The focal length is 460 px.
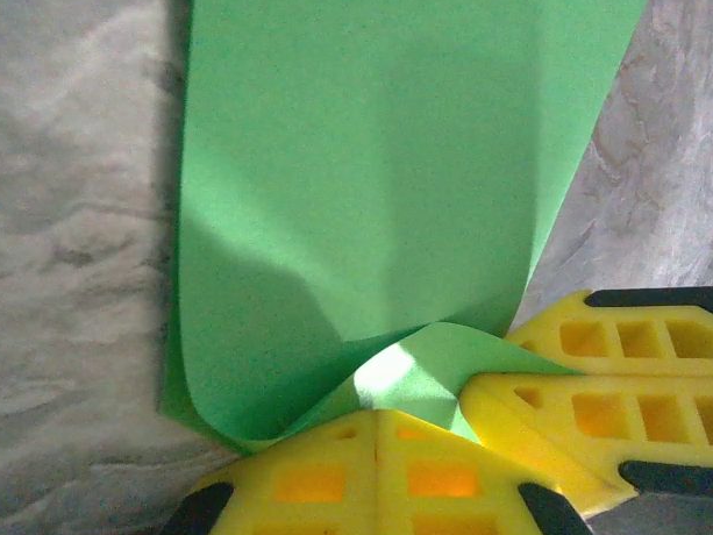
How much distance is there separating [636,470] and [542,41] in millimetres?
83

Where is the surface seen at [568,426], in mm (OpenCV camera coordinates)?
(44, 33, 93)

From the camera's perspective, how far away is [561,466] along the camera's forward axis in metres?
0.09

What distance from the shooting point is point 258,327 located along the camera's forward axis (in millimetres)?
61

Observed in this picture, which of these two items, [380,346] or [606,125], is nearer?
[380,346]

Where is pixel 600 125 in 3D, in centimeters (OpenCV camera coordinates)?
(6.8, -3.9, 12.4)

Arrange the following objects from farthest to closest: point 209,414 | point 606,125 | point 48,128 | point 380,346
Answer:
point 606,125, point 380,346, point 209,414, point 48,128

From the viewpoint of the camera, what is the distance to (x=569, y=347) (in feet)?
0.38

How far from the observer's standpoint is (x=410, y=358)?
0.291ft

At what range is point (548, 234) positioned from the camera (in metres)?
0.12

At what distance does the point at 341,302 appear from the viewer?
2.81 inches

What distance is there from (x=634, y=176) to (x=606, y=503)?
0.408 ft

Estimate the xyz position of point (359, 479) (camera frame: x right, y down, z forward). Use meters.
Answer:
(0.001, 0.030, 0.064)

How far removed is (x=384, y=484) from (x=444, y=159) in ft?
0.17

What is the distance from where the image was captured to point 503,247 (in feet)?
0.34

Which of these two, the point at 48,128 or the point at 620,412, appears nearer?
the point at 48,128

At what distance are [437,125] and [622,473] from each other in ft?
0.24

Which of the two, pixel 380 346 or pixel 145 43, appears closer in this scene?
pixel 145 43

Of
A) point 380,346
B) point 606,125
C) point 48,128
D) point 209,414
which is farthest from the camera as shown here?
point 606,125

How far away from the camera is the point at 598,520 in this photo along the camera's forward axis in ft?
0.31

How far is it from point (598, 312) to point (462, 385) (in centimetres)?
4.0

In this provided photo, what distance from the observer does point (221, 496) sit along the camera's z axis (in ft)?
0.20
